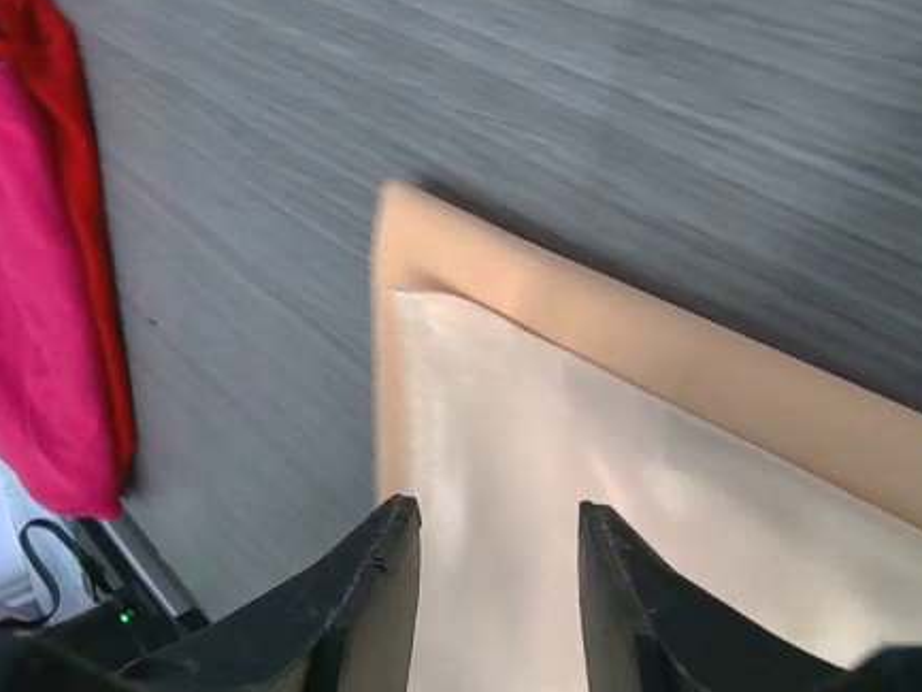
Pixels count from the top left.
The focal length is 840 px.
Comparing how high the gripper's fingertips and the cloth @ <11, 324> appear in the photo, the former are lower.
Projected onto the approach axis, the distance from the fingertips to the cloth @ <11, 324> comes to 0.24 m.
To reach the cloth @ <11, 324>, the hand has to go left.
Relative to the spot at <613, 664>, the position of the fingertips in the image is higher.
